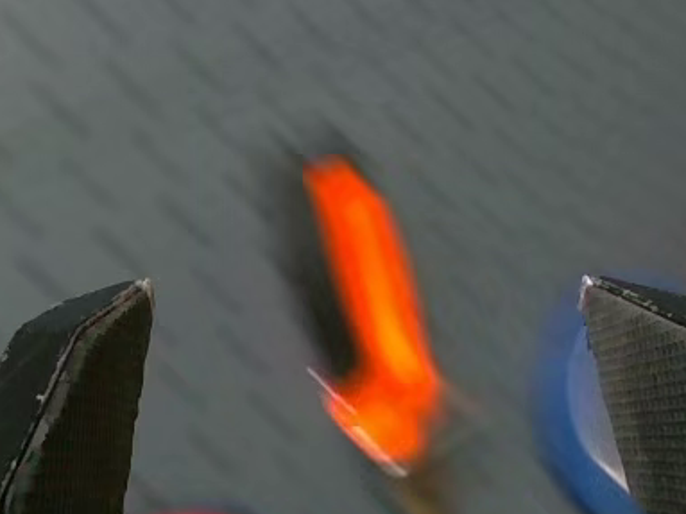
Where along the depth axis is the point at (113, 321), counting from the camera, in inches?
Approximately 3.3 inches.

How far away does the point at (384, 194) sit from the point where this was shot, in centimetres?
About 29.0 centimetres.

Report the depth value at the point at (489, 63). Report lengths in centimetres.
32.8 centimetres, roughly.

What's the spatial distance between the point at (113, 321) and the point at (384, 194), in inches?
Roughly 8.4 inches in a straight line.

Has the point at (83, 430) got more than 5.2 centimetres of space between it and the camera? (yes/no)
yes

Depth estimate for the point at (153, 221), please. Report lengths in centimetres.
Somewhere near 24.8 centimetres.

